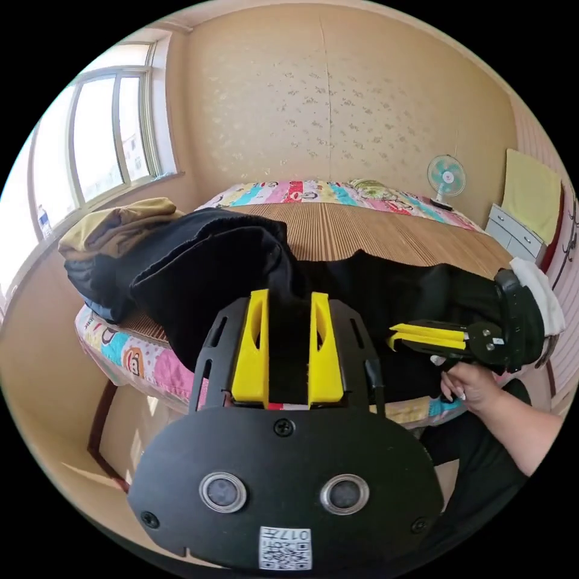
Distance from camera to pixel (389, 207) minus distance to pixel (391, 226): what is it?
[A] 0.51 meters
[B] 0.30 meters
B
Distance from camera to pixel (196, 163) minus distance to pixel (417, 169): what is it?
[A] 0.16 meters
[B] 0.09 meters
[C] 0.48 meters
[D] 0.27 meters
D
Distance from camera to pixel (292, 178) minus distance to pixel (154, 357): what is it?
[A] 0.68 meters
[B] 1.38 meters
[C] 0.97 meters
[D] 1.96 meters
B
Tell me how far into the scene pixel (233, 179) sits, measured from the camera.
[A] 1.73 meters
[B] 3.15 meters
A
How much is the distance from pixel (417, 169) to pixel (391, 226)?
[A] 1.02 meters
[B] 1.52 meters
B
